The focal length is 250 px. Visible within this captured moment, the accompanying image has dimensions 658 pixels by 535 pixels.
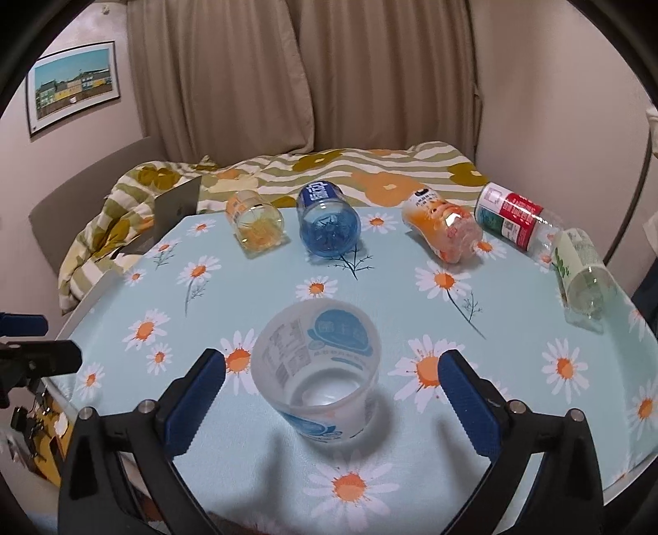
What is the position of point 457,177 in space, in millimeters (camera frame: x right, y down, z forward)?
(522, -420, 880)

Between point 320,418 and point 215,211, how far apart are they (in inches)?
38.80

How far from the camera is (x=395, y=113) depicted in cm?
123.1

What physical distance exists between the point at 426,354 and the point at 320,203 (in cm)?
17.5

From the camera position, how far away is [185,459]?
0.12 metres

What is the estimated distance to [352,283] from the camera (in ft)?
0.82

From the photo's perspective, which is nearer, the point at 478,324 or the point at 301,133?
the point at 478,324

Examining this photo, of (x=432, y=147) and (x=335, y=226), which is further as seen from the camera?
(x=432, y=147)

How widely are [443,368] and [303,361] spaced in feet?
0.32

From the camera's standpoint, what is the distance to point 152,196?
0.96 metres

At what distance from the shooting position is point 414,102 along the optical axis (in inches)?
46.56

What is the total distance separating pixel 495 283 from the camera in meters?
0.23

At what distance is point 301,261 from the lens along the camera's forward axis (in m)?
0.28

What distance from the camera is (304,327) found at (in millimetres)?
146

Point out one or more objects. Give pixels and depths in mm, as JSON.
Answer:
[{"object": "daisy tablecloth", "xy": [411, 485], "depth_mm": 109}, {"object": "frosted white plastic cup", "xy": [318, 370], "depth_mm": 181}]

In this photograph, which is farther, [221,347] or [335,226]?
[335,226]

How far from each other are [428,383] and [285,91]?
152.6 cm

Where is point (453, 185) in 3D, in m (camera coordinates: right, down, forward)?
(0.470, -0.363, 0.833)
